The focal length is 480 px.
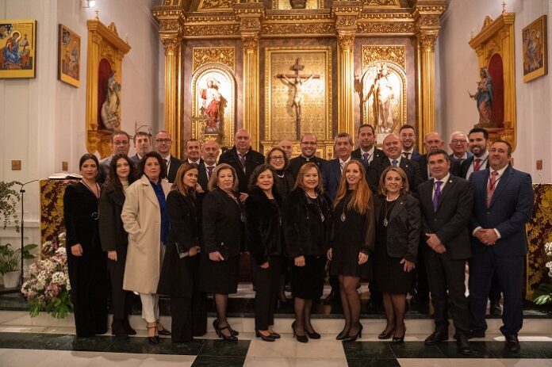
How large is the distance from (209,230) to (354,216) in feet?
4.25

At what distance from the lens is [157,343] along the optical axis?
173 inches

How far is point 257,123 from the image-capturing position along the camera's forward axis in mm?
11055

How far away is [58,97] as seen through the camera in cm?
665

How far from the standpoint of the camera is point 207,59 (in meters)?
11.5

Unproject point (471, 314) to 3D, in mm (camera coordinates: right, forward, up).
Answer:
(1799, 4434, -1204)

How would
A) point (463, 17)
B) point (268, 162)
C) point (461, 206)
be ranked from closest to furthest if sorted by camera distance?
1. point (461, 206)
2. point (268, 162)
3. point (463, 17)

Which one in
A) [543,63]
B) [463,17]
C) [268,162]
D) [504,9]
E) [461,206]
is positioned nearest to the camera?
[461,206]

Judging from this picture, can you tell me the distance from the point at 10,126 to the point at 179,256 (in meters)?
3.77

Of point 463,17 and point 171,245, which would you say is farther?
point 463,17

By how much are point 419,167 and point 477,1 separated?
235 inches

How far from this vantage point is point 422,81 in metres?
11.0

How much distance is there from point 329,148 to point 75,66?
5760 millimetres

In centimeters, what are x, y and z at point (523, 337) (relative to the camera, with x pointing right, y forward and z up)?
(237, 460, -147)

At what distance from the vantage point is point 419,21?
10.9 meters

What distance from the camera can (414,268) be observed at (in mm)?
4305

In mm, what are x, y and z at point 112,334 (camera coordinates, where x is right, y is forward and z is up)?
(-1579, 4645, -1460)

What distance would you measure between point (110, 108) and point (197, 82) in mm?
3400

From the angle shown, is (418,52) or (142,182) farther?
(418,52)

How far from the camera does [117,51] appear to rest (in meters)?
8.99

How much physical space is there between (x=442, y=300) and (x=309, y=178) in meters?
1.62

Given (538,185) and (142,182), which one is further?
(538,185)

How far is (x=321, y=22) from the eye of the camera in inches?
443
